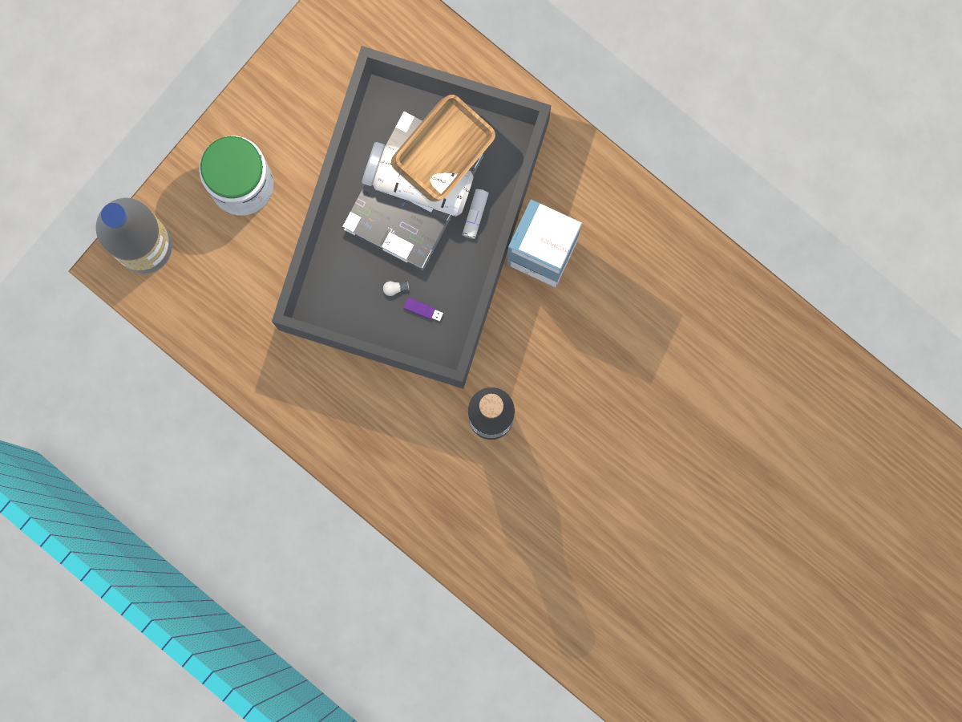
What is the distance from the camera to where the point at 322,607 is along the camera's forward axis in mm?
4433

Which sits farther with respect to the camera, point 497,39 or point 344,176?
point 497,39

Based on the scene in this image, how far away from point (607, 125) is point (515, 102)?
989mm

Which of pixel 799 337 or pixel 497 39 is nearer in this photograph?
pixel 799 337

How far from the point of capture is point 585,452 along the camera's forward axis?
11.833 ft

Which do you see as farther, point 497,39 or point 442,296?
point 497,39

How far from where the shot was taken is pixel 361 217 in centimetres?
359.6

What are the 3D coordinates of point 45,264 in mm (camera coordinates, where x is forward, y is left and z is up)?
(4483, 723, 160)

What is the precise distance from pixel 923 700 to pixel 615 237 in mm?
740

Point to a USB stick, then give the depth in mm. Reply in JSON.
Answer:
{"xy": [422, 310], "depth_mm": 3611}

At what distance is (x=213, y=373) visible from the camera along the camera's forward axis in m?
3.617

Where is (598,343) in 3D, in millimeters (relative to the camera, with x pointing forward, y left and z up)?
(3619, -157, 23)

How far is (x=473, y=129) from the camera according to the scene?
11.661 feet

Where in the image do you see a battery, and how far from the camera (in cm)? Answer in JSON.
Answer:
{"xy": [475, 213], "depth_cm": 361.3}

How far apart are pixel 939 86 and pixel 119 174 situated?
1374 millimetres

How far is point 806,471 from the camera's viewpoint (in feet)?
11.824

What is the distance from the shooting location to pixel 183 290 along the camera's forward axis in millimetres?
3627

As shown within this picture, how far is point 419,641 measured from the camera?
14.528ft

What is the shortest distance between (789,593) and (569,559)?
0.968 feet
